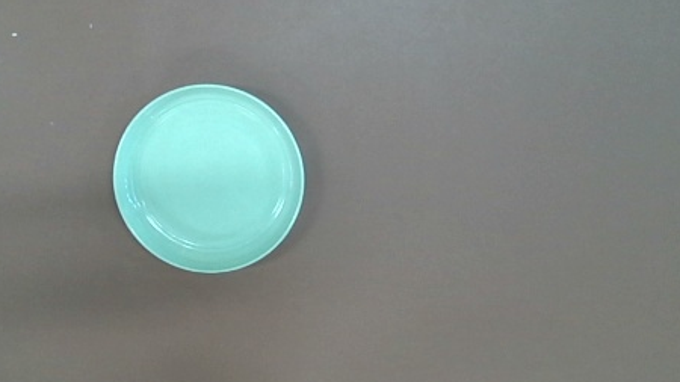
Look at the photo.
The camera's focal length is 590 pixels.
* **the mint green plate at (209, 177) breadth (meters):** 0.197
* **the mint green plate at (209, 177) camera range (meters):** 0.626
